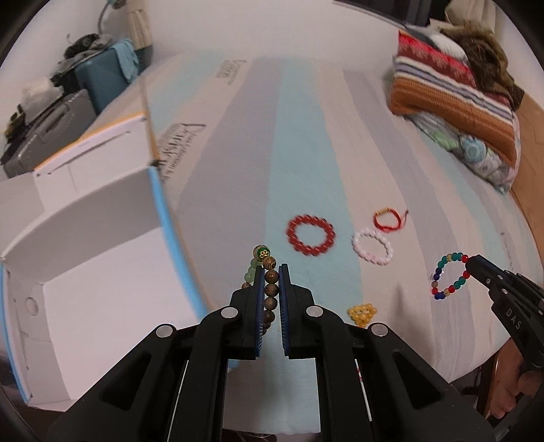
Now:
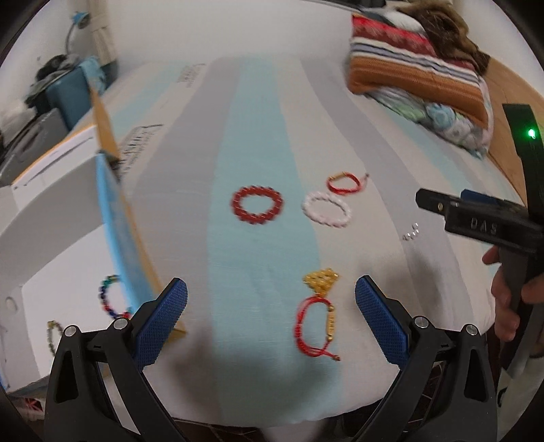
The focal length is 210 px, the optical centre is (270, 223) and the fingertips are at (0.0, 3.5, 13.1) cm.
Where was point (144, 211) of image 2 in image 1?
[192, 227]
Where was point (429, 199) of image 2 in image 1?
[479, 271]
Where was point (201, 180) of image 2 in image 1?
[253, 199]
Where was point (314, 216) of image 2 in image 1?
[362, 252]
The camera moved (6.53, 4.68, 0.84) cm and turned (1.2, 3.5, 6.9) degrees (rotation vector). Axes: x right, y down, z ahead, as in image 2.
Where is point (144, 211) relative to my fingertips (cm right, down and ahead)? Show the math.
In image 1: (192, 227)
Lens distortion: too large to triangulate
Depth ≈ 29.1 cm
Right of the camera ≈ -20.1 cm
Down from the camera ≈ -1.9 cm
Offset = (right, down, depth) - fingertips = (-20.1, -1.9, 29.1) - (0.0, 3.5, 13.1) = (-20.1, -5.4, 16.0) cm
Would closing now pinch that exact spot? no
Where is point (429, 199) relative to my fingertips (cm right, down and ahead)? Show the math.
In image 1: (479, 271)
Lens distortion: too large to triangulate
Depth ≈ 14.0 cm
Right of the camera ≈ 13.6 cm
Down from the camera ≈ -2.0 cm
Offset = (right, down, depth) - fingertips = (13.6, -2.0, 14.0) - (0.0, 3.5, 13.1) = (13.6, -5.5, 0.9) cm
Would closing now pinch that exact spot? no
